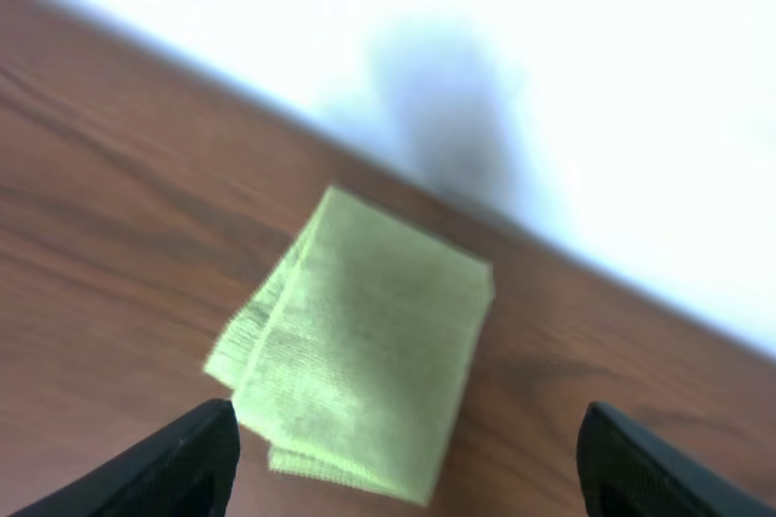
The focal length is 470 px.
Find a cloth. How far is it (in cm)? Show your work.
Location: (341, 354)
Endpoints: (296, 472), (416, 231)
Size in the image = sqrt((416 - 296)^2 + (472 - 231)^2) = 269 px
Actual size: about 17.9 cm
Depth = focal length * actual size / size in the image = 470 * 17.9 / 269 = 31.3 cm
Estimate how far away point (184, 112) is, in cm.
33.5
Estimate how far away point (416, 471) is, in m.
0.29
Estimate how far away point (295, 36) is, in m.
0.30
